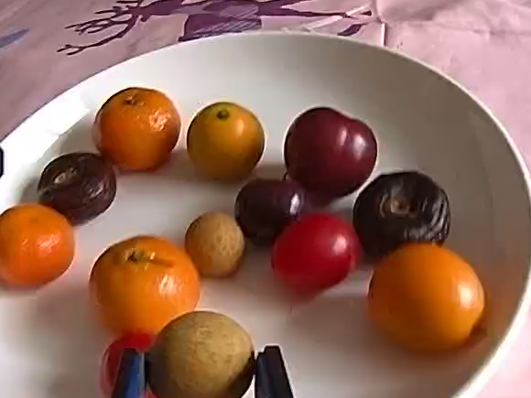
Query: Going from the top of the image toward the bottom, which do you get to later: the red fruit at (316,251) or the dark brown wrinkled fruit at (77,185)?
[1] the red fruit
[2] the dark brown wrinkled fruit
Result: 1
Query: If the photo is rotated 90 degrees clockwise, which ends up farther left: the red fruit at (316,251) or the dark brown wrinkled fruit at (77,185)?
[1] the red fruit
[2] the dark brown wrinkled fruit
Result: 1
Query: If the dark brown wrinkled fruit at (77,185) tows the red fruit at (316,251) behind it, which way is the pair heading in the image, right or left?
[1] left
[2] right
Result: 1
